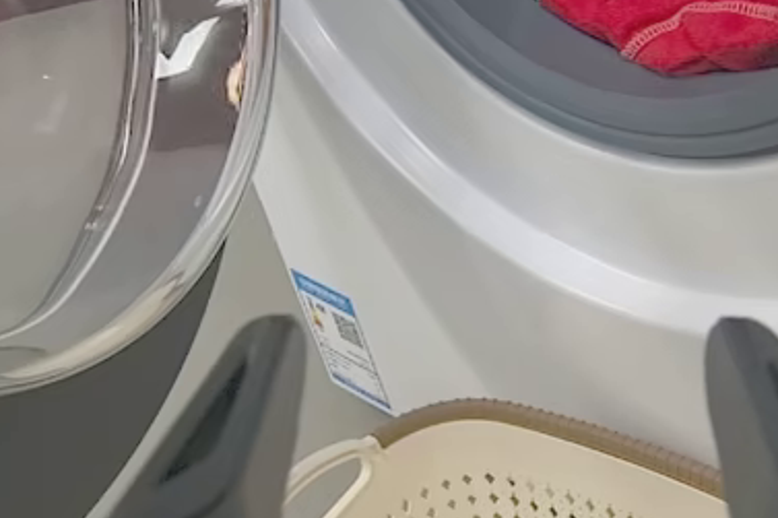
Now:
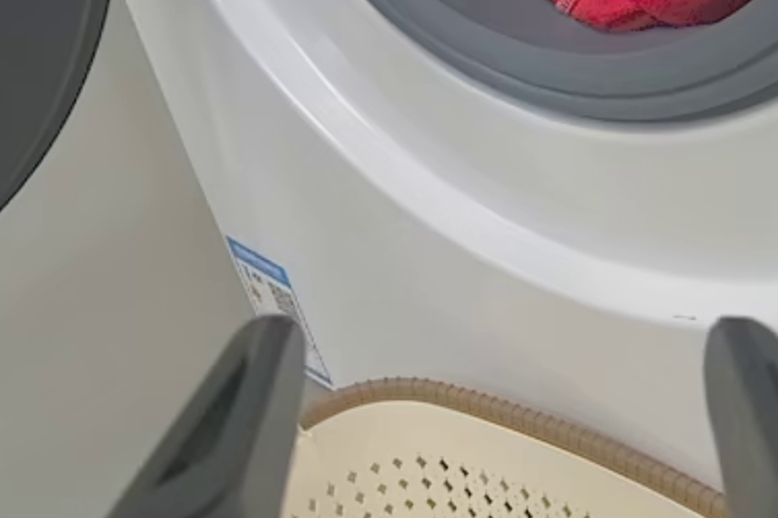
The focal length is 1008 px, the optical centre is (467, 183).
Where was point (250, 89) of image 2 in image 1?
[326, 131]
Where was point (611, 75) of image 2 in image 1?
[680, 116]
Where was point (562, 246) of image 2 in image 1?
[627, 272]
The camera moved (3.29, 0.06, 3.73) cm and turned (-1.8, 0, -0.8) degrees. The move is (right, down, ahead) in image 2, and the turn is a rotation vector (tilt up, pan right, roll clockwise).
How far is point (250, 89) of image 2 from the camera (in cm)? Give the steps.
Match in image 1: (326, 131)
Lens distortion: small
Without the rotation = (326, 131) rotated by (1.8, 0, 0.8) degrees = (327, 97)
Disparity in x = 327 − 250 = 77 px
Pixels from centre = 327 − 467 = -140 px
Depth = (focal length × move right − pixels from centre × move ahead) ÷ disparity = (1008 × 3.29 − (-140) × 3.73) ÷ 77 = (3316.32 − (-522.2)) ÷ 77 = 3838.52 ÷ 77 = 49.9 cm
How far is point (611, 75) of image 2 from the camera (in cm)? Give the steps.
Match in image 1: (680, 116)
Lens distortion: small
Without the rotation = (680, 116) rotated by (1.8, 0, 0.8) degrees = (682, 87)
Disparity in x = 682 − 611 = 71 px
Pixels from centre = 682 − 467 = 215 px
Depth = (focal length × move right − pixels from centre × move ahead) ÷ disparity = (1008 × 3.29 − 215 × 3.73) ÷ 71 = (3316.32 − 801.95) ÷ 71 = 2514.37 ÷ 71 = 35.4 cm
